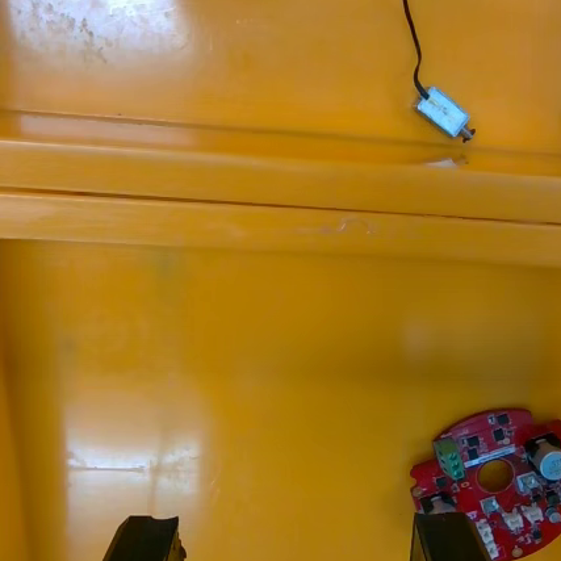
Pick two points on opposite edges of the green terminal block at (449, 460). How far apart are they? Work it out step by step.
Actual span ≈ 2.2 cm
Edge pixels: (443, 439), (456, 480)
Span in pixels = sqrt((456 - 443)^2 + (480 - 439)^2) = 43 px
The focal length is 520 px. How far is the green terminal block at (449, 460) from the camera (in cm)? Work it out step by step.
Distance from the camera = focal length * actual span / span in pixels = 520 * 2.2 / 43 = 26.6 cm
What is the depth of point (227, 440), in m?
0.268
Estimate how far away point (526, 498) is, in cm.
27.6
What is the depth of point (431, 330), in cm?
25.5
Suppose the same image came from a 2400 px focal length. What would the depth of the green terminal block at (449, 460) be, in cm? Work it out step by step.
Distance from the camera = focal length * actual span / span in pixels = 2400 * 2.2 / 43 = 122.8 cm
